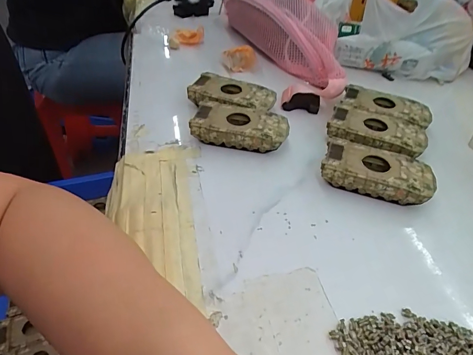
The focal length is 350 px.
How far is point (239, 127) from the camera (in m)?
0.356
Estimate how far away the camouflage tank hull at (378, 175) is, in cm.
32.8
